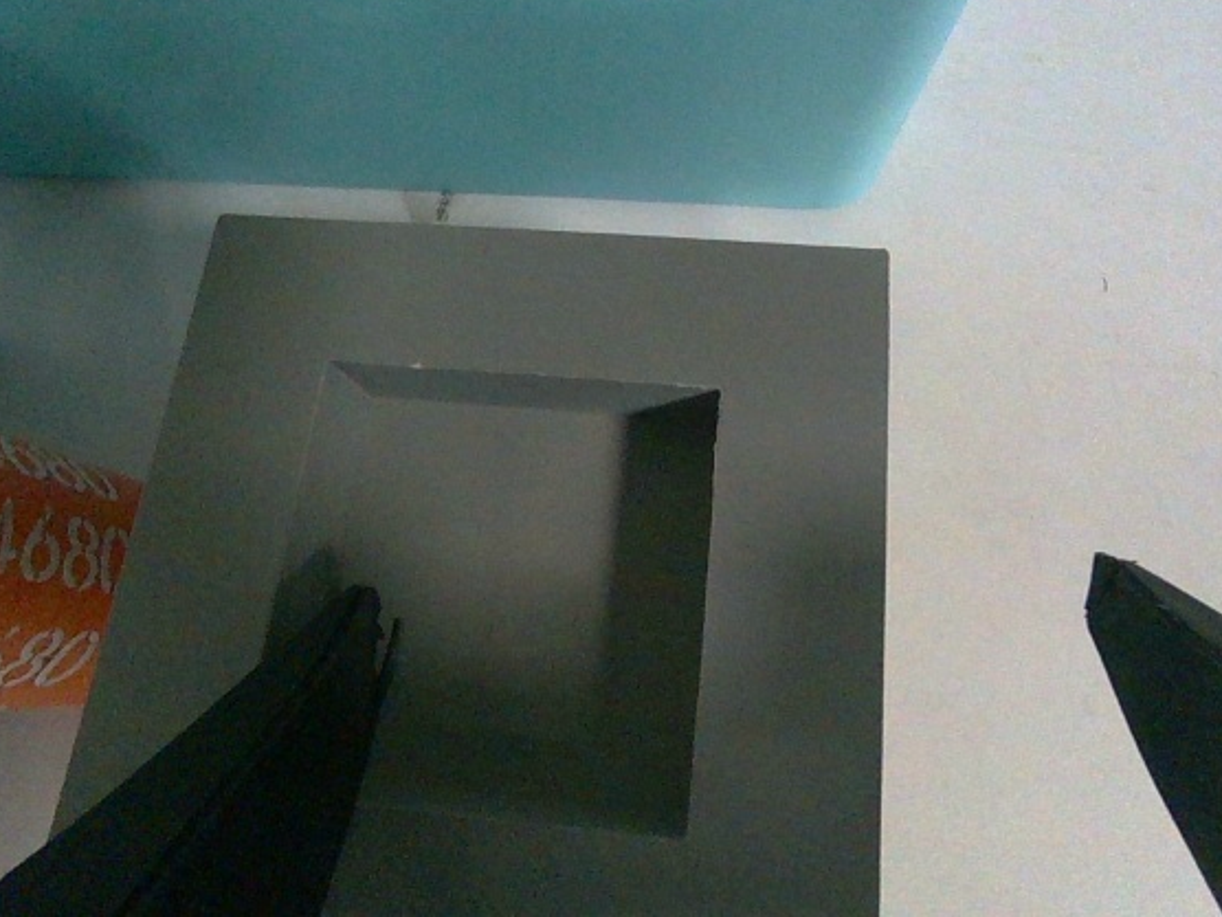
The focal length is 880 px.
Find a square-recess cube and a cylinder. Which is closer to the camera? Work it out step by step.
Square-recess cube: at (803, 524), depth ~ 9.9 cm
Cylinder: at (23, 590), depth ~ 13.0 cm
Comparison: 9.9 < 13.0
Answer: square-recess cube
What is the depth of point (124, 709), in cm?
9.8
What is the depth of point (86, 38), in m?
0.158
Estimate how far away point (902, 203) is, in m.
0.201
